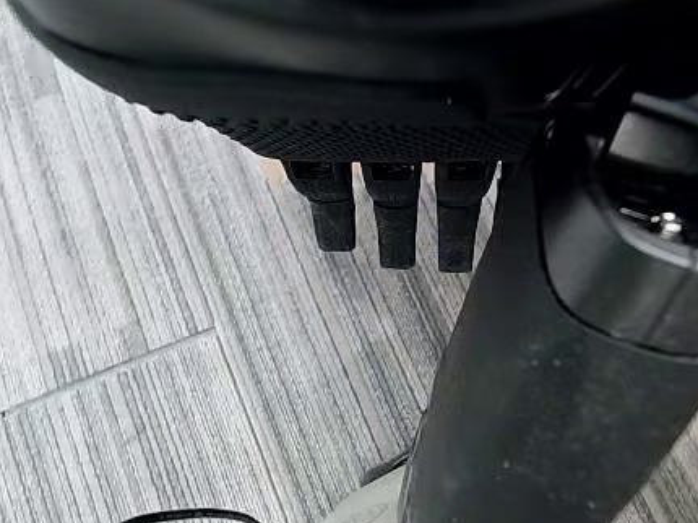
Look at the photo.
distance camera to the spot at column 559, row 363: 0.061 m
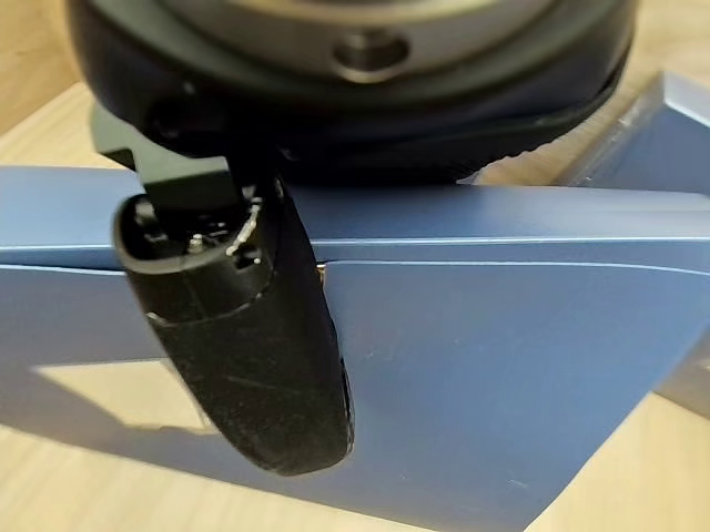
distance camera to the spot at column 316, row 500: 0.189 m
